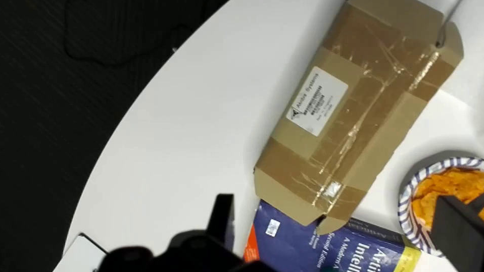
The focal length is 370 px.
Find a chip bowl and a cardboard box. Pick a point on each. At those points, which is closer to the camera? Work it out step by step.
Chip bowl: at (415, 231), depth ≈ 52.8 cm
Cardboard box: at (379, 69), depth ≈ 43.9 cm
Compare the depths: 43.9 < 52.8
Closer: cardboard box
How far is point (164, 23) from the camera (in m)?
1.317
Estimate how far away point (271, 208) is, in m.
0.542
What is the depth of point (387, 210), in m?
0.553
